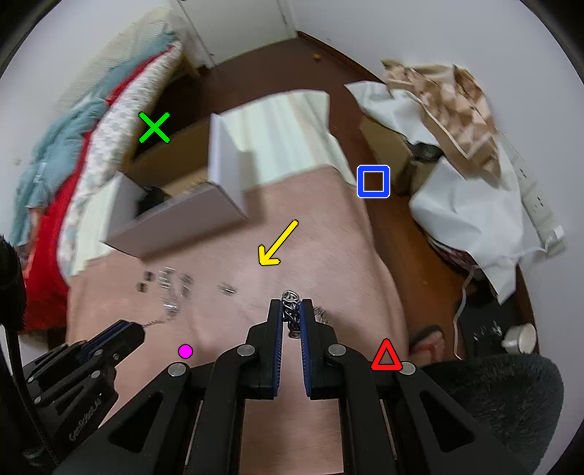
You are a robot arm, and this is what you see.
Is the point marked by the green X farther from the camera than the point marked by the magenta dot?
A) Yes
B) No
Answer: A)
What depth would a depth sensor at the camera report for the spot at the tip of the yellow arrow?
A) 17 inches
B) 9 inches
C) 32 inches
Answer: B)
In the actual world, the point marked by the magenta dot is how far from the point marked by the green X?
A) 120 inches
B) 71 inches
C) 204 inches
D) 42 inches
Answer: B)
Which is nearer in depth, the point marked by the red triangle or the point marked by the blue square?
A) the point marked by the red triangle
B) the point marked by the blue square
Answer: A)
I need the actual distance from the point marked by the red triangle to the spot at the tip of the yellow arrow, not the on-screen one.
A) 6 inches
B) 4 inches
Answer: A)
